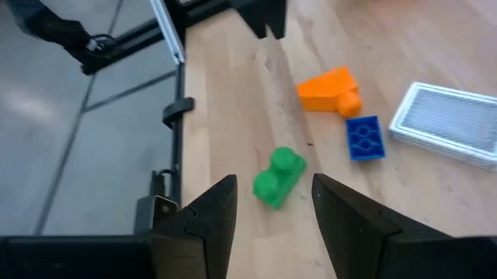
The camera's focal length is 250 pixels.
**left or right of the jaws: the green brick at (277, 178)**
right

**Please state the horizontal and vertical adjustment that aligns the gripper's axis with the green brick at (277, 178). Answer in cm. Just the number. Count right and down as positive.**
1.8, 7.2

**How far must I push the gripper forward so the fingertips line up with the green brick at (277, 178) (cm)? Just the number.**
13.5

